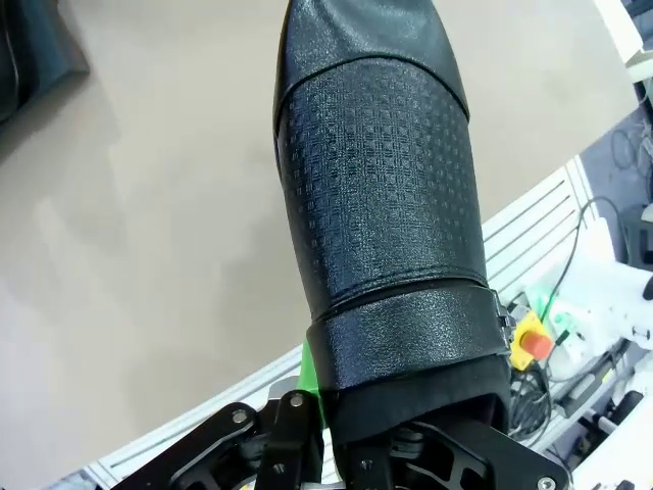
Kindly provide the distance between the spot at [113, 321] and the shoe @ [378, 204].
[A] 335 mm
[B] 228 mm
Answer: [A] 335 mm
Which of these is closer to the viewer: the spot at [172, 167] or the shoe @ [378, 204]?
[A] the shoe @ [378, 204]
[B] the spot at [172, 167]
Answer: [A] the shoe @ [378, 204]
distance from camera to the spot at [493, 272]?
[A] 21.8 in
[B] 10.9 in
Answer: [A] 21.8 in
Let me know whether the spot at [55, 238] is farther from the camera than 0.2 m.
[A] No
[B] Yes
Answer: [B] Yes
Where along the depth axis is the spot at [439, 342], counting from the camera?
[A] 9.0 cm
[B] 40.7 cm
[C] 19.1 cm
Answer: [A] 9.0 cm
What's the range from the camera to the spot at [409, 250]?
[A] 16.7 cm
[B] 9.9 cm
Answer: [B] 9.9 cm
